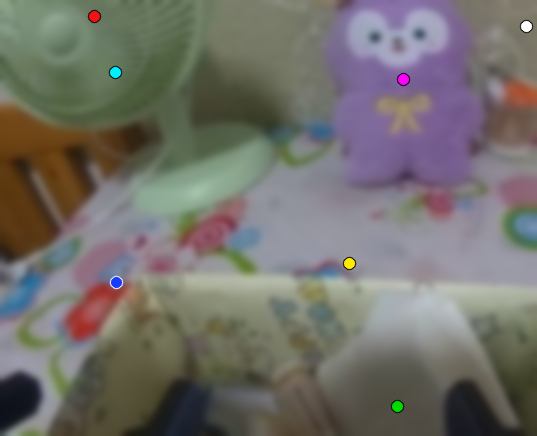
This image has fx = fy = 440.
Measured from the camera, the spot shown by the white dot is 376 millimetres away.
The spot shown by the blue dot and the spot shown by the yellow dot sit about 205 millimetres from each other.
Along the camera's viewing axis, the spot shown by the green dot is 135 millimetres out.
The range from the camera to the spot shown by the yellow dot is 327 millimetres.
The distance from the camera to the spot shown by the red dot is 284 millimetres.
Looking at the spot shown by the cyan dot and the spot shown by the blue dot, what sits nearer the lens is the spot shown by the cyan dot.
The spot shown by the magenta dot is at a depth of 351 millimetres.
